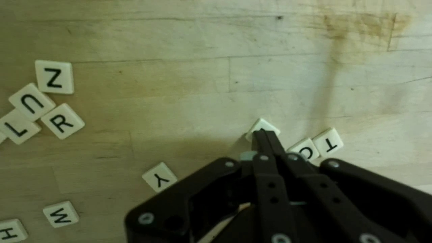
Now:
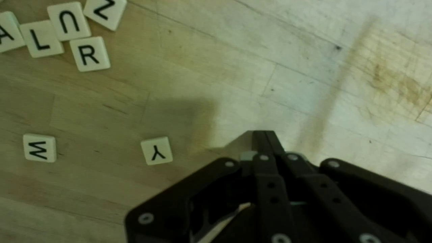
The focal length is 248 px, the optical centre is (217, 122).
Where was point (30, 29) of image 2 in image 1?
[4, 123]
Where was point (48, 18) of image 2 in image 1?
[13, 107]
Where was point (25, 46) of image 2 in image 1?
[7, 137]
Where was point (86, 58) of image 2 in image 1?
[61, 126]
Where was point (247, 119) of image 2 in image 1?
[226, 117]
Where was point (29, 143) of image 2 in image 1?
[50, 215]
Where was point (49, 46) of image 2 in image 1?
[26, 130]
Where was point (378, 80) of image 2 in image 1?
[332, 29]
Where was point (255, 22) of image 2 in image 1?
[191, 29]
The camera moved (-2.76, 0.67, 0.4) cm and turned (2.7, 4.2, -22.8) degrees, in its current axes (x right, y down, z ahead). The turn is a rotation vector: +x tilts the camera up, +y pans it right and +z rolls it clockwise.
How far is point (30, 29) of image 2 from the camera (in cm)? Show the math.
Match in image 1: (4, 123)
Lens distortion: small
Corrected for the turn = (4, 123) rotated by (-2.7, -4.2, 22.8) degrees = (-12, 43)
Disparity in x = -12 - 30 = -42 px
Pixels from centre = -12 - 217 = -229 px
Depth = (focal length × move right - pixels from centre × move ahead) / disparity = (248 × (-2.76) - (-229) × 0.4) / (-42) = (-684.48 - (-91.6)) / (-42) = -592.88 / (-42) = 14.1 cm
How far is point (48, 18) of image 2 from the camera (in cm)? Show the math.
Match in image 1: (13, 107)
Lens distortion: small
Corrected for the turn = (13, 107) rotated by (-2.7, -4.2, 22.8) degrees = (4, 32)
Disparity in x = 4 - 48 = -44 px
Pixels from centre = 4 - 217 = -213 px
Depth = (focal length × move right - pixels from centre × move ahead) / disparity = (248 × (-2.76) - (-213) × 0.4) / (-44) = (-684.48 - (-85.2)) / (-44) = -599.28 / (-44) = 13.6 cm
